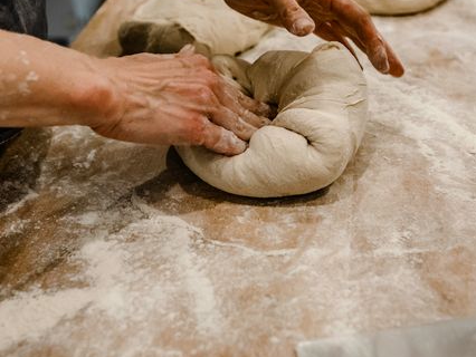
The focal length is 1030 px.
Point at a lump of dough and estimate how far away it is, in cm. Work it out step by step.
Location: (295, 126)
Edge pixels: (221, 189), (355, 61)
Size in the image = √((355 - 221)² + (189 - 61)²) = 185 px
True size ≈ 18.0 cm
Distance = focal length · true size / size in the image = 1030 · 18.0 / 185 = 100.2 cm
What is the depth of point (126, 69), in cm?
94.1
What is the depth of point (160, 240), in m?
0.951
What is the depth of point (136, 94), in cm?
92.6
